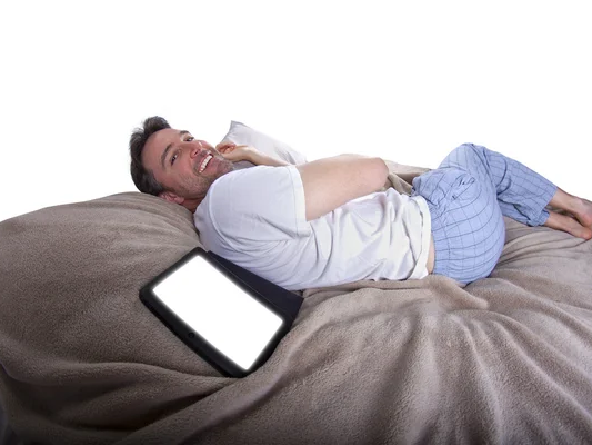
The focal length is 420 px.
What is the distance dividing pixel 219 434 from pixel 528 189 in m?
1.13

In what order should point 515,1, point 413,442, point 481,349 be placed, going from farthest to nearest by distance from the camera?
point 515,1 > point 481,349 > point 413,442

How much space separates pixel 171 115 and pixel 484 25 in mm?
1291

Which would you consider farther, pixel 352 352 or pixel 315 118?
pixel 315 118

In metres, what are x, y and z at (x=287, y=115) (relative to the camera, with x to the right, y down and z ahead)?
(-0.04, -0.47, 1.86)

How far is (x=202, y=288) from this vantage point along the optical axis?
815mm

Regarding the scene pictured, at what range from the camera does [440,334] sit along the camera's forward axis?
0.82 m

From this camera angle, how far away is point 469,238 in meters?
1.12

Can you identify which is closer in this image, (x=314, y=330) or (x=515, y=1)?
(x=314, y=330)

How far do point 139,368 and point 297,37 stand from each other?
143 cm

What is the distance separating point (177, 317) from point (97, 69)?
3.63 feet

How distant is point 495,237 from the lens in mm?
1181

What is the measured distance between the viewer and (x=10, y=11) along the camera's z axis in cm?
129

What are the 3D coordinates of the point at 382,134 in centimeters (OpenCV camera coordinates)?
(39, -40, 190)

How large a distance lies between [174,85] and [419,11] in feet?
3.30

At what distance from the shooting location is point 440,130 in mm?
1867

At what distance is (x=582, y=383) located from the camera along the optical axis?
2.49ft

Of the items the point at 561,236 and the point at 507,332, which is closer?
the point at 507,332

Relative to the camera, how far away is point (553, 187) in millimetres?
1304

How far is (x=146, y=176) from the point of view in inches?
52.3

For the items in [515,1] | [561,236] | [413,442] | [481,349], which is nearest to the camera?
[413,442]

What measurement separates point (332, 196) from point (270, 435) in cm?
50

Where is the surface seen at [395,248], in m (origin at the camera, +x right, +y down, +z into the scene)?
(0.25, 0.07, 1.07)
